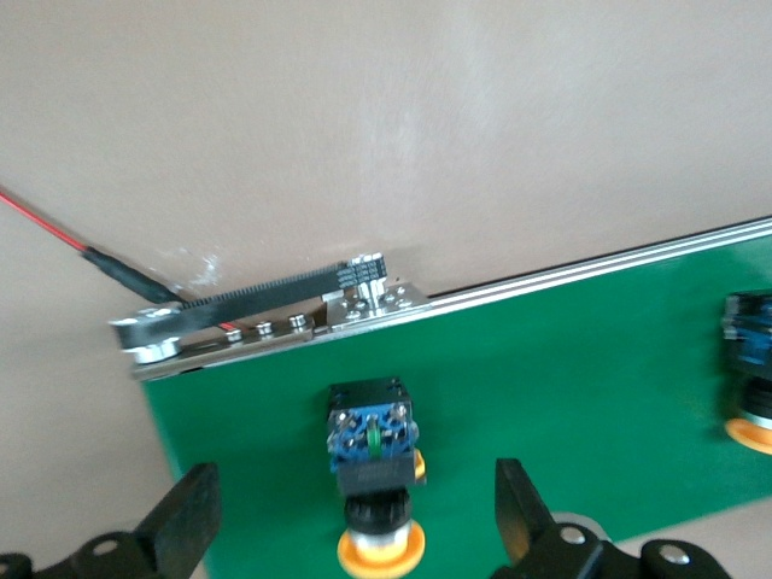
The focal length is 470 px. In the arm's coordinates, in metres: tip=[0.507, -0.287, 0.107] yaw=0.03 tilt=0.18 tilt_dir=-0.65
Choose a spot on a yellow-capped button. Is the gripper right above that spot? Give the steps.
Yellow-capped button: pixel (376, 467)
Where the gripper would land: (355, 438)
Error right in the picture ≈ 0.008 m
Error up in the picture ≈ -0.010 m
Picture right, in the arm's axes = (cos(yaw), sin(yaw)) = (cos(0.03), sin(0.03)) = (1.000, 0.030)
Picture up, in the arm's axes = (-sin(yaw), cos(yaw)) = (-0.030, 1.000)
Move = error right * picture right + error up * picture up = 0.008 * (1.000, 0.030) + (-0.010) * (-0.030, 1.000) = (0.008, -0.010) m
Goal = tip + move = (0.507, -0.287) + (0.008, -0.010) = (0.515, -0.297) m
Distance to move = sqrt(0.008^2 + (-0.010)^2) = 0.013 m
Lined up (within 0.02 m)? 0.013 < 0.02, so yes
